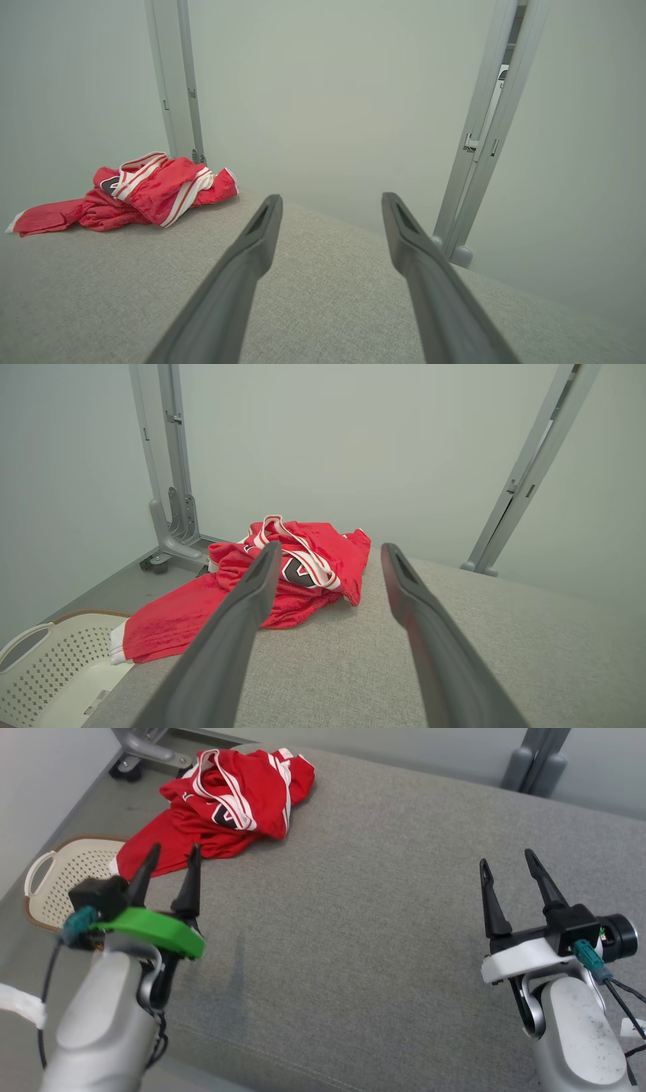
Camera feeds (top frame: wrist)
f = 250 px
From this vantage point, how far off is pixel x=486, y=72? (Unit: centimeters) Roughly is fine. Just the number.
47
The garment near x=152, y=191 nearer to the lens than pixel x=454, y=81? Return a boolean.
true
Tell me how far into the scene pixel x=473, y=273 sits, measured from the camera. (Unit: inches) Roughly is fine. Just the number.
13
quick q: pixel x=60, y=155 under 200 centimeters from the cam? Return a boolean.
true
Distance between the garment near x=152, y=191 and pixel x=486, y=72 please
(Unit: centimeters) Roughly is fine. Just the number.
62
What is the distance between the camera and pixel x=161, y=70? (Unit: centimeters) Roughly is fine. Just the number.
91
